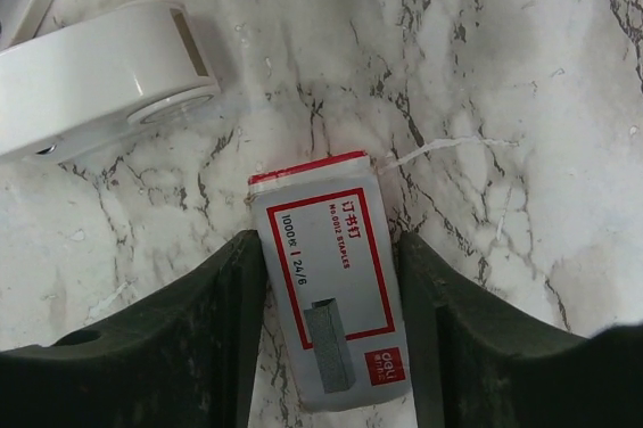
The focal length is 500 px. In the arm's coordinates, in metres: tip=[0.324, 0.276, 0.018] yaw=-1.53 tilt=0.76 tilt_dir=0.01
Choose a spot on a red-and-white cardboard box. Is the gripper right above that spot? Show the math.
Red-and-white cardboard box: at (316, 200)
Spot straight below the gripper: (331, 240)
Offset right in the picture ≈ -0.003 m
Offset up in the picture ≈ 0.014 m
Picture right, in the arm's axes = (cos(yaw), sin(yaw)) = (cos(-1.53), sin(-1.53)) = (0.041, -0.999)
Picture up, in the arm's axes = (-sin(yaw), cos(yaw)) = (0.999, 0.041)
Move = offset right × picture right + offset up × picture up = -0.003 × (0.041, -0.999) + 0.014 × (0.999, 0.041) = (0.014, 0.004) m
Goal = tip + move = (0.324, 0.276) + (0.014, 0.004) = (0.338, 0.280) m
Distance to move = √(0.014² + 0.004²) = 0.015 m
Lined up (within 0.02 m)? 0.015 < 0.02, so yes
